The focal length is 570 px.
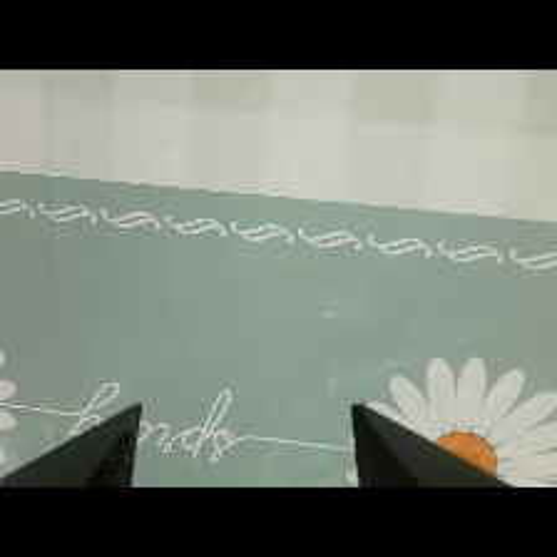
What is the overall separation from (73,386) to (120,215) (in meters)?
0.106

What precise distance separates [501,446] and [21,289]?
279 mm

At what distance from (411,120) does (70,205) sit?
0.183 meters

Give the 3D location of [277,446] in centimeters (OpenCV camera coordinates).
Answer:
(2.0, 7.8, 32.6)

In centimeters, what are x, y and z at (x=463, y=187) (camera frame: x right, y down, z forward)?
(11.0, -6.0, 28.2)

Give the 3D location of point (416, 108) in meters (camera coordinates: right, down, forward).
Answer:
(0.085, -0.098, 0.277)

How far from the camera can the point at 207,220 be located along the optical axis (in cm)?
30.3

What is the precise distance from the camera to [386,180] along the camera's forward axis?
28.6cm

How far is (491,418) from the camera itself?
30.3cm

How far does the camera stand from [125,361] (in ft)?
1.078

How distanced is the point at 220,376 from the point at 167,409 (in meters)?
0.038

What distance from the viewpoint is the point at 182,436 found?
0.334m

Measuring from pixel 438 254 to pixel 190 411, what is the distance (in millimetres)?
162

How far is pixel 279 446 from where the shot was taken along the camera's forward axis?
326 mm

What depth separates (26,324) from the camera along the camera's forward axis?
33.2cm

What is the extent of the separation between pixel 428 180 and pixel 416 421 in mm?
128

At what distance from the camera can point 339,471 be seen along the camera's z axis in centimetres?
32.3

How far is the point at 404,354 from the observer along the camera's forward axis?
0.303 m
